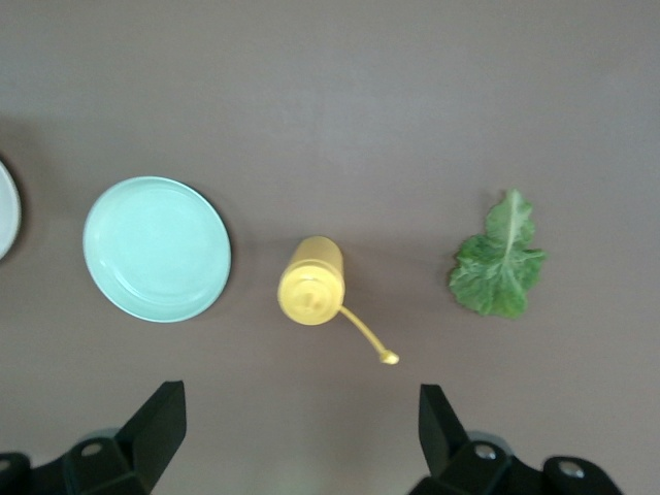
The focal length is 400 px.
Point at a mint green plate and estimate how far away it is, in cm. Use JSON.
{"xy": [157, 248], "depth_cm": 54.7}
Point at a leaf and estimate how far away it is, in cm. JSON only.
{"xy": [496, 272], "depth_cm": 52.4}
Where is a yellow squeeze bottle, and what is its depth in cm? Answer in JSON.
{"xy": [310, 293], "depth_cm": 38.1}
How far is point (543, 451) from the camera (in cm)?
59.0
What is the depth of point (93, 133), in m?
0.53
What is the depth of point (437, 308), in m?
0.55
